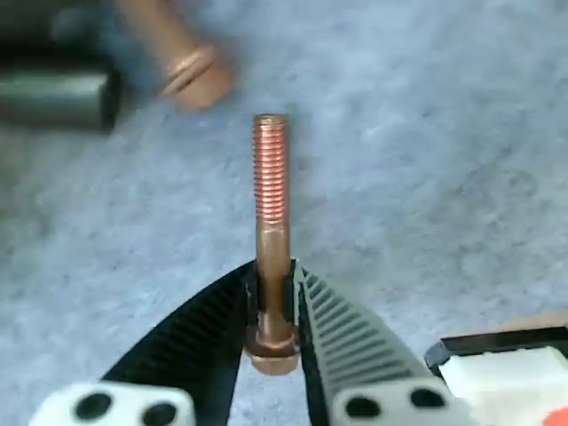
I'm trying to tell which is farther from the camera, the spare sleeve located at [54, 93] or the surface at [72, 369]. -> the surface at [72, 369]
